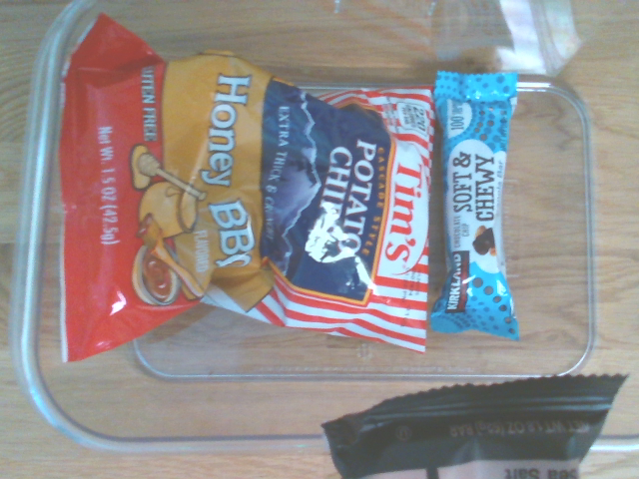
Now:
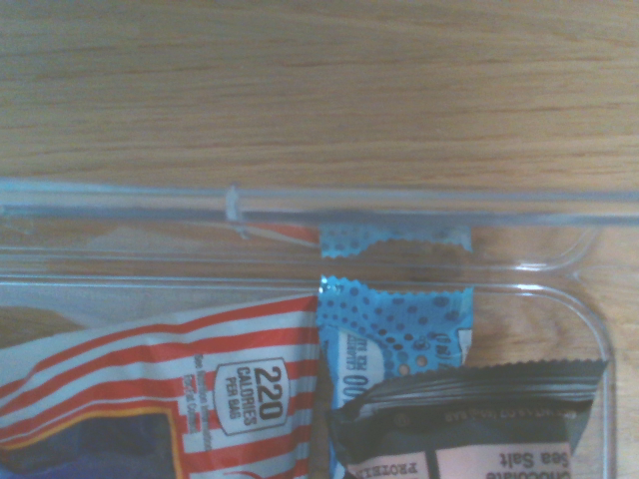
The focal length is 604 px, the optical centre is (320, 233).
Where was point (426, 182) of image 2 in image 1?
[485, 33]
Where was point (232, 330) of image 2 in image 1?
[397, 91]
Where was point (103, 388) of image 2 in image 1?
[350, 98]
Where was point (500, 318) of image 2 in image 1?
[528, 104]
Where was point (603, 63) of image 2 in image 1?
out of view
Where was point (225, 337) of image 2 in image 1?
[395, 93]
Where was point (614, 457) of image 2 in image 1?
[592, 175]
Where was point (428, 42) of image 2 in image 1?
out of view
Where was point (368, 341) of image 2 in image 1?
[464, 101]
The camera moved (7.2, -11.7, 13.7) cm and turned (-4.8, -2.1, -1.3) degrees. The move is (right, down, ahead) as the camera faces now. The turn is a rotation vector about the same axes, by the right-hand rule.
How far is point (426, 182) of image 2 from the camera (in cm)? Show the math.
Match in image 1: (485, 33)
Lens distortion: small
With the camera's turn undone = (485, 33) rotated by (4.8, 2.1, 1.3) degrees = (520, -23)
Shift in y = -23 - 182 = -205 px
Pixels from centre = -23 - 233 = -256 px
Depth = (focal length * move down - pixels from centre * move ahead) / shift = (604 * (-11.7) - (-256) * 13.7) / (-205) = (-7066.8 - (-3507.2)) / (-205) = -3559.6 / (-205) = 17.4 cm
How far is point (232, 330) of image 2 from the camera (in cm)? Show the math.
Match in image 1: (397, 91)
Lens distortion: small
With the camera's turn undone = (397, 91) rotated by (4.8, 2.1, 1.3) degrees = (426, 38)
Shift in y = 38 - 330 = -292 px
Pixels from centre = 38 - 233 = -195 px
Depth = (focal length * move down - pixels from centre * move ahead) / shift = (604 * (-11.7) - (-195) * 13.7) / (-292) = (-7066.8 - (-2671.5)) / (-292) = -4395.3 / (-292) = 15.1 cm
